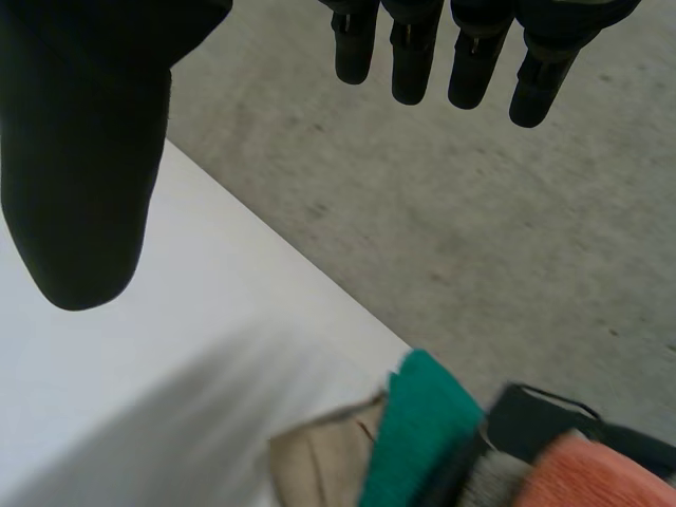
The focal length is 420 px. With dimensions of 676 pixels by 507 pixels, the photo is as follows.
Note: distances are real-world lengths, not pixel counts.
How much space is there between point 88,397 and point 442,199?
0.483m

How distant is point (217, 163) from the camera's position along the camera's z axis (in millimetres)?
665

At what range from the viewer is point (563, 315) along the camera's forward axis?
59.4cm

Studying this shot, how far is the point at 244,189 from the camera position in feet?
2.174

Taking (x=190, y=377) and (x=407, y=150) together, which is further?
(x=407, y=150)

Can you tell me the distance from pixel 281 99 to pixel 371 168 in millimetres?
170

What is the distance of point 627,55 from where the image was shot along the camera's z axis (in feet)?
1.678

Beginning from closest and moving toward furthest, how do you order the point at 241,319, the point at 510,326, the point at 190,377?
the point at 190,377 → the point at 241,319 → the point at 510,326

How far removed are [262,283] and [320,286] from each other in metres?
0.113

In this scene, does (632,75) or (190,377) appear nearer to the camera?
(190,377)

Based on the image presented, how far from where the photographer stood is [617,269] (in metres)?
0.565

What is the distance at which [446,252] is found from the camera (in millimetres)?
611

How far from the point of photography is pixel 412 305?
2.102 ft

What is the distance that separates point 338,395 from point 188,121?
48.1 cm

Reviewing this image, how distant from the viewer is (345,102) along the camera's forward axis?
1.968 feet

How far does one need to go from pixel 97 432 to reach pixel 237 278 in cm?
24.2

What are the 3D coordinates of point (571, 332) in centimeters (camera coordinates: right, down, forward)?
(34.3, 11.9, 59.6)

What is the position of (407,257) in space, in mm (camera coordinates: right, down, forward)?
(109, 11, 625)

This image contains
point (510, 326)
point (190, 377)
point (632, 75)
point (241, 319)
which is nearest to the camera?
point (190, 377)

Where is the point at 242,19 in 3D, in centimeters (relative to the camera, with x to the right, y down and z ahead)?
(-13.6, -34.1, 61.0)

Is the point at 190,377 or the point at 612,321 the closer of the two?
the point at 190,377

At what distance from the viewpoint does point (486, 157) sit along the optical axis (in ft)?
1.875

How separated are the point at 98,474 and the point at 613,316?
0.629 meters
